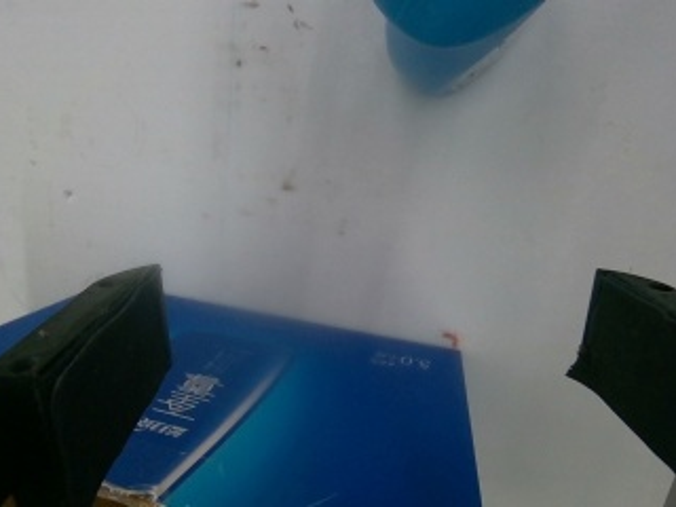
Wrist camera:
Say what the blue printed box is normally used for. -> Packaging and holding a product
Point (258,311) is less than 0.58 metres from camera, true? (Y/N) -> Y
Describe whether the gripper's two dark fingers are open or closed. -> The gripper's fingers are open, with a wide gap between them.
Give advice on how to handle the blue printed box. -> Grip it gently by its firm sides so the cardboard doesn't get crushed.
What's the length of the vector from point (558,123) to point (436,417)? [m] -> 0.163
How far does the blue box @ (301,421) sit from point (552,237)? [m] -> 0.169
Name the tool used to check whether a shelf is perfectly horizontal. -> A spirit level
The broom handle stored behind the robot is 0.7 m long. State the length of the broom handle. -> 0.7 m
